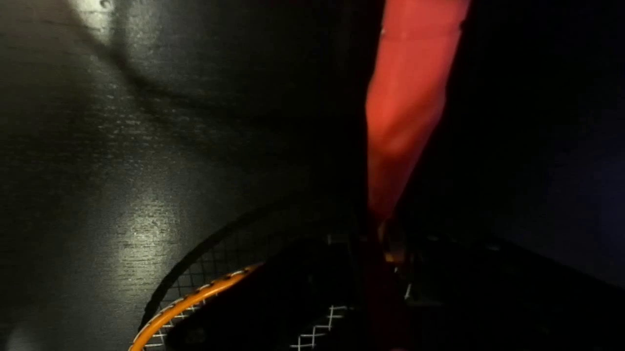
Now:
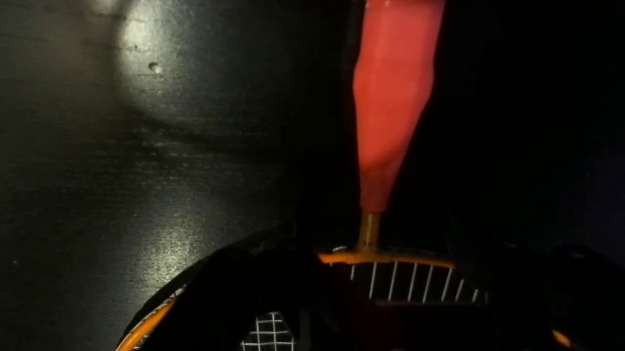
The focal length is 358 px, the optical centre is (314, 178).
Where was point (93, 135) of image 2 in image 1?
[45, 75]
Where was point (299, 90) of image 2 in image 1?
[254, 35]
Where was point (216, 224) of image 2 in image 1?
[176, 172]
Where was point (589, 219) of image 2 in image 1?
[530, 172]
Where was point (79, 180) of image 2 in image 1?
[32, 123]
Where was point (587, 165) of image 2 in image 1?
[529, 120]
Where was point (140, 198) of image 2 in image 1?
[97, 143]
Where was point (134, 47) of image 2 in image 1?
out of view
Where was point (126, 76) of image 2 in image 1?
[77, 13]
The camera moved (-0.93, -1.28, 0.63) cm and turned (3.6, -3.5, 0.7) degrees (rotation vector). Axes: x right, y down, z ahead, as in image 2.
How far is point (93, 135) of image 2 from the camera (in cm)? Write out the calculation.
Match in image 1: (45, 75)
Lens distortion: small
With the camera's turn undone = (45, 75) rotated by (-3.6, 3.5, -0.7) degrees = (80, 106)
Shift in y = 106 − 135 = -29 px
Pixels from centre = 106 − 178 = -72 px
Depth = (focal length × move down − pixels from centre × move ahead) / shift = (358 × (-1.28) − (-72) × 0.63) / (-29) = (-458.24 − (-45.36)) / (-29) = -412.88 / (-29) = 14.2 cm
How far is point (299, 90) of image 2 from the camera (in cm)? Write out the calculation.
Match in image 1: (254, 35)
Lens distortion: small
With the camera's turn undone = (254, 35) rotated by (-3.6, 3.5, -0.7) degrees = (276, 62)
Shift in y = 62 − 90 = -28 px
Pixels from centre = 62 − 178 = -116 px
Depth = (focal length × move down − pixels from centre × move ahead) / shift = (358 × (-1.28) − (-116) × 0.63) / (-28) = (-458.24 − (-73.08)) / (-28) = -385.16 / (-28) = 13.8 cm
